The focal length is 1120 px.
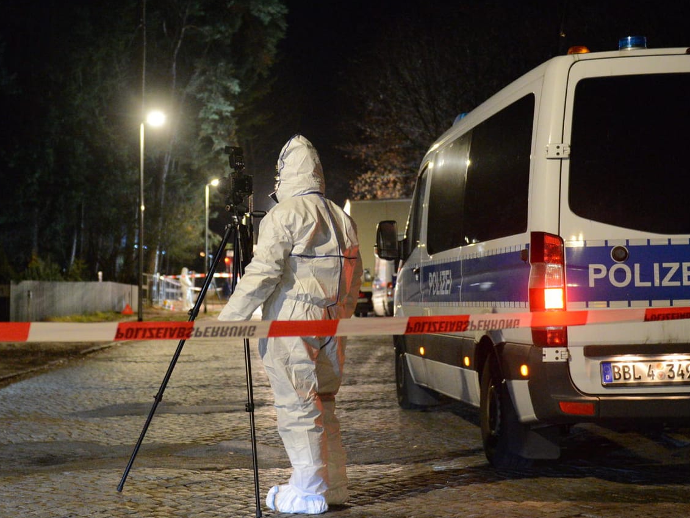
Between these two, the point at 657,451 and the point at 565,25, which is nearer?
the point at 657,451

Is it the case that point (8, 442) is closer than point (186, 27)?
Yes

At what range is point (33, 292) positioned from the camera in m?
25.8

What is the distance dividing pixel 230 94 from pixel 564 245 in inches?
1607

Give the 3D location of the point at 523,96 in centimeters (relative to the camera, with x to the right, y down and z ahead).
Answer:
(105, -96, 663)

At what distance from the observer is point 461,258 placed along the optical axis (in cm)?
768

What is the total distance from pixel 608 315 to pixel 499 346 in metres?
0.86

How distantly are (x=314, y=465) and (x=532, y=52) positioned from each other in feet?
80.5

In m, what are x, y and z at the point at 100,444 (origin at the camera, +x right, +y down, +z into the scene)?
(-1.86, 1.41, 8.48)

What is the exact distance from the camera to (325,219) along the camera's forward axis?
591 centimetres

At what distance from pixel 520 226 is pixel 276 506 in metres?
2.07

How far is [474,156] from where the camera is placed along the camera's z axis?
760cm

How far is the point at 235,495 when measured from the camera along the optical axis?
6363 mm

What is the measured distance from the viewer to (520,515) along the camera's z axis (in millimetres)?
5802

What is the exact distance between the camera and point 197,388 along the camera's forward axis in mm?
12813

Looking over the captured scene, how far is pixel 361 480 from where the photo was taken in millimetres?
6824

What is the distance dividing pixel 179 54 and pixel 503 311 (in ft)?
131

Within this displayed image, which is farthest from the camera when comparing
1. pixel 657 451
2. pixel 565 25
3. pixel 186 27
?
pixel 186 27

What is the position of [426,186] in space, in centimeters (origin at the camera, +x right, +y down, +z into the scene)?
(68, -61, 946)

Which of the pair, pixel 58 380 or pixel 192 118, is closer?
pixel 58 380

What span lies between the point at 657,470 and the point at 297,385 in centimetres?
282

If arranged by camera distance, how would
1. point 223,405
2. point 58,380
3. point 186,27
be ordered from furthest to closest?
point 186,27 → point 58,380 → point 223,405

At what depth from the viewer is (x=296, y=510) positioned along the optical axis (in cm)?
583
